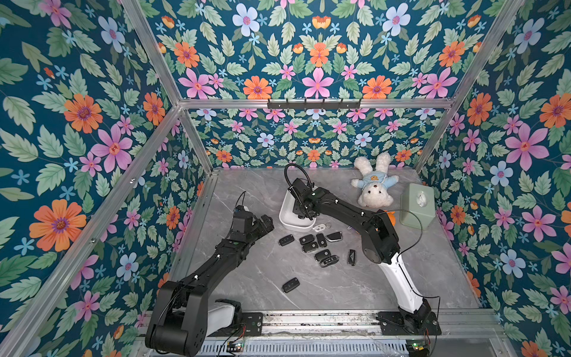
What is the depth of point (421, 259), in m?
0.900
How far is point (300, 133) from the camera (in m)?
1.086
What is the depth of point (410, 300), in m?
0.636
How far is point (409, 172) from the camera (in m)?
1.231
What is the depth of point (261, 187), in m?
1.142
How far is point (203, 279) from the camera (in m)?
0.478
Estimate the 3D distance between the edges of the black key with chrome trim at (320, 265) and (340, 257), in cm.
8.8
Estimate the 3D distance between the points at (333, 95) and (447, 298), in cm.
91.6
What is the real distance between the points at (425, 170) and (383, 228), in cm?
76.2
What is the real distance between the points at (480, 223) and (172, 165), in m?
1.288
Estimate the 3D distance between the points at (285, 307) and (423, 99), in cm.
102.1
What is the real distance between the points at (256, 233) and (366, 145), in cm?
73.9
